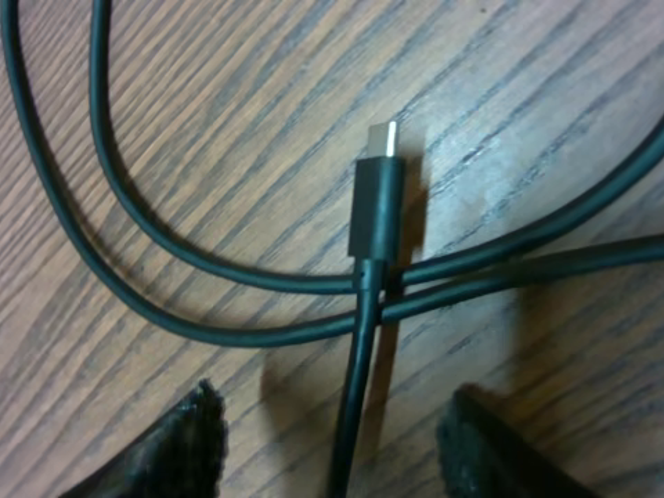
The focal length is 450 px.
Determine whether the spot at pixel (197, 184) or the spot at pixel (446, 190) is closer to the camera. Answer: the spot at pixel (446, 190)
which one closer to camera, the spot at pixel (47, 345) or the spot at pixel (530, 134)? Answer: the spot at pixel (530, 134)
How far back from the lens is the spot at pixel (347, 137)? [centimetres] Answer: 11.0 centimetres
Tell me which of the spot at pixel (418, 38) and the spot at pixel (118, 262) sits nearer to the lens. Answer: the spot at pixel (418, 38)
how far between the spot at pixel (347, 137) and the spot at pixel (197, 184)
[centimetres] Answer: 4.7 centimetres
